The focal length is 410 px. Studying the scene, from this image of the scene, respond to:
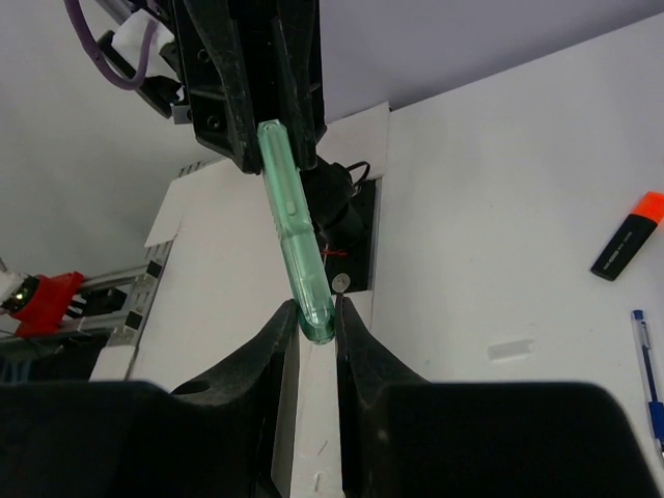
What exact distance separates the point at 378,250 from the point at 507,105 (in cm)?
29.0

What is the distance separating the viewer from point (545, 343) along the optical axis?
1.353ft

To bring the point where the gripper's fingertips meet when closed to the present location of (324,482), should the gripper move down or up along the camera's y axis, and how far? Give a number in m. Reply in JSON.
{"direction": "down", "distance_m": 0.238}

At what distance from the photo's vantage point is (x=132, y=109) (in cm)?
92.1

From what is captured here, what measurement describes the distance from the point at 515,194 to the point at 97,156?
3.413ft

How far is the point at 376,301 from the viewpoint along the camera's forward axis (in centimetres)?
54.7

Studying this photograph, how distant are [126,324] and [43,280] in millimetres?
324

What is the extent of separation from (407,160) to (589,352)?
38.4 cm

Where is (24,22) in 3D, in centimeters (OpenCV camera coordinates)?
(-58.4, -43.3, 76.7)

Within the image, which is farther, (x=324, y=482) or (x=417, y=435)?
(x=324, y=482)

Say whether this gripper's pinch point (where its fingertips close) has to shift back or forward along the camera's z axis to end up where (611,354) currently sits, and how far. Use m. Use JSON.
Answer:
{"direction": "forward", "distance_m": 0.229}

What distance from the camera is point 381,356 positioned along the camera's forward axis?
0.090m

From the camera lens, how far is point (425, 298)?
510mm

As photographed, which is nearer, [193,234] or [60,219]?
[193,234]

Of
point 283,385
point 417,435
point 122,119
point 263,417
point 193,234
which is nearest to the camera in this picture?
point 417,435

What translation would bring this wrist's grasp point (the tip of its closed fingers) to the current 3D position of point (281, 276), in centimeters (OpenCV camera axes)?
(-8.0, 2.0, 51.6)

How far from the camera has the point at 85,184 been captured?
3.908 ft

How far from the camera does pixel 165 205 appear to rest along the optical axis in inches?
40.26

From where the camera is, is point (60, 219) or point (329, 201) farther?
point (60, 219)

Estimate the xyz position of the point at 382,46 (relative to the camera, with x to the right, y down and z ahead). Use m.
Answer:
(0.079, -0.337, 0.668)

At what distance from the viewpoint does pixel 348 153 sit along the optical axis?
2.429 feet

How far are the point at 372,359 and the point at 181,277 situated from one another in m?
0.798

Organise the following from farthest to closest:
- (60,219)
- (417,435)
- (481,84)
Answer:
(60,219) > (481,84) > (417,435)

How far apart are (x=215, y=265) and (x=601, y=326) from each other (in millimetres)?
622

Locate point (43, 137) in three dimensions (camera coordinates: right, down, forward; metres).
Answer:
(-0.744, -0.293, 1.037)

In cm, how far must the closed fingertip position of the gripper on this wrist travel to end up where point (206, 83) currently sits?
11.8

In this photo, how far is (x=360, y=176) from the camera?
69.0cm
